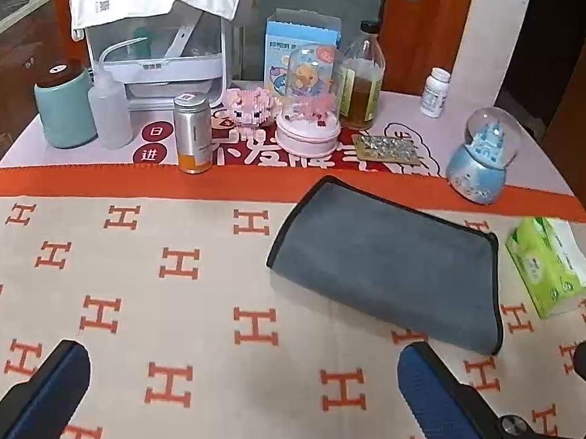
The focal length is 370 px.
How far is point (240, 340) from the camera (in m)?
0.375
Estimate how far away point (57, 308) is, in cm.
39.5
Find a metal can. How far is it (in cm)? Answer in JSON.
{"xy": [193, 114], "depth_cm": 47.3}
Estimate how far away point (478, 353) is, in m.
0.353
